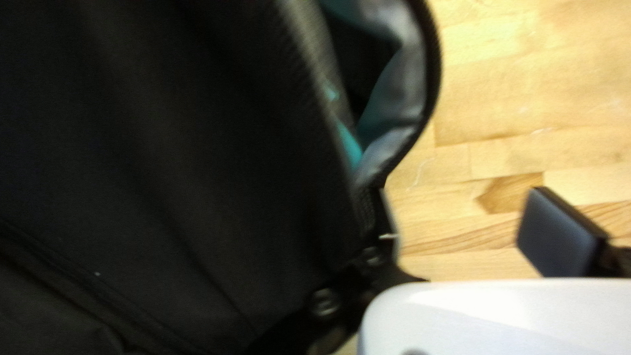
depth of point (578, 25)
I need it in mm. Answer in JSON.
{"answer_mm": 231}
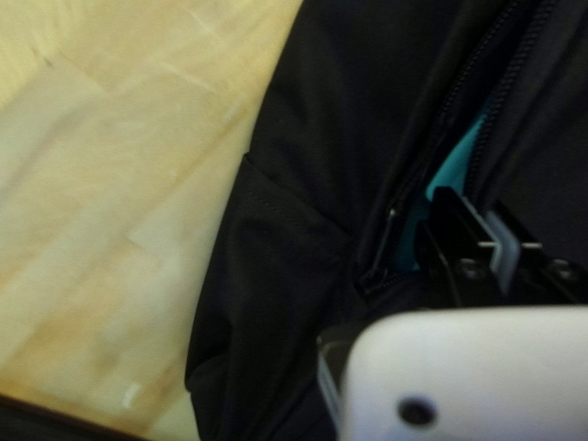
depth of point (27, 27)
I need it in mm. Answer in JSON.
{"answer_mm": 179}
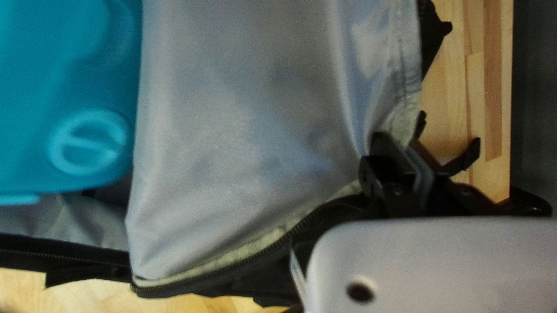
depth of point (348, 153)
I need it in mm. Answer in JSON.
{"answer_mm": 151}
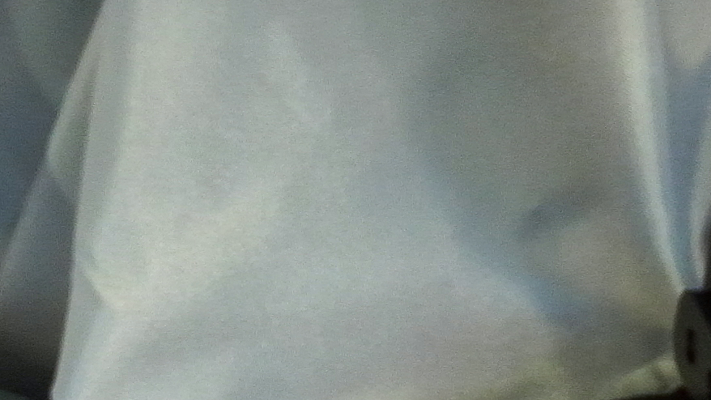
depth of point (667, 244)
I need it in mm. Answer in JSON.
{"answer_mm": 142}
